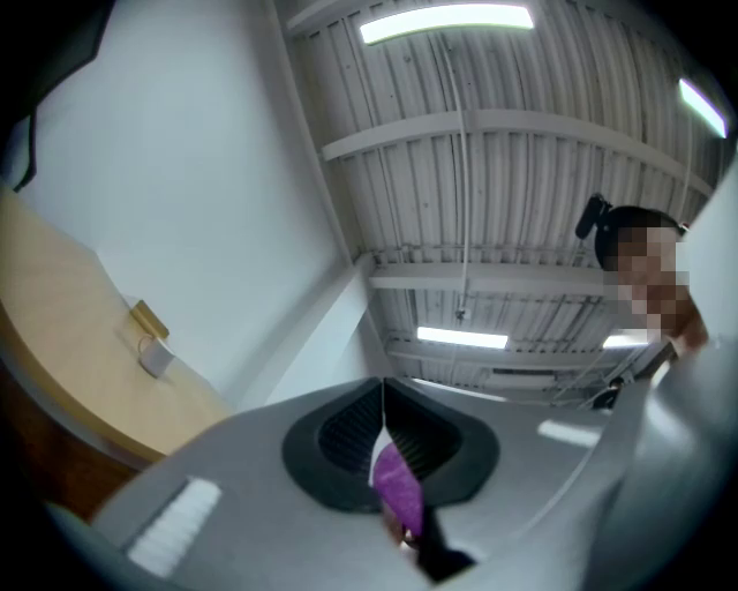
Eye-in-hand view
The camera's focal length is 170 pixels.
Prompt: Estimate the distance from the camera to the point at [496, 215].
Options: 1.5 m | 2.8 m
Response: 1.5 m

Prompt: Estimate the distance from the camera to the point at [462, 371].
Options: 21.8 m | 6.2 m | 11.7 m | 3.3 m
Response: 3.3 m

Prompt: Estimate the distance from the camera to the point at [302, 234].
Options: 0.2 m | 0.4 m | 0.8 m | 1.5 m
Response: 1.5 m

